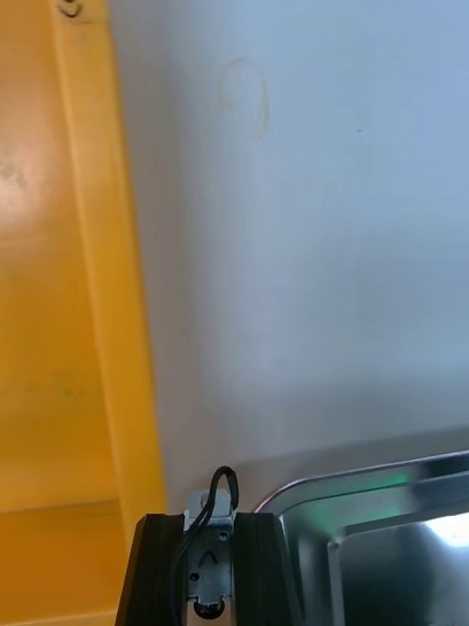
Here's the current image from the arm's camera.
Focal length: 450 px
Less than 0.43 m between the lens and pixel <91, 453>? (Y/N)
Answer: Y.
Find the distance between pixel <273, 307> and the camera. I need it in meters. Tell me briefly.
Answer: It's 0.22 m away.
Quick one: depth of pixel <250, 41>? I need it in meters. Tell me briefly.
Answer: The depth is 0.20 m.
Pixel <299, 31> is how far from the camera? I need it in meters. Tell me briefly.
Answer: That's 0.20 m.
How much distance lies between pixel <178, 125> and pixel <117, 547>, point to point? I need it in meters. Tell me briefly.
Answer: Around 0.19 m.
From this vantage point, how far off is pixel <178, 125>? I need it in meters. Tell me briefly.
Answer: Around 0.20 m.
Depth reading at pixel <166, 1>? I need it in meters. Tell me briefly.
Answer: Somewhere near 0.19 m.
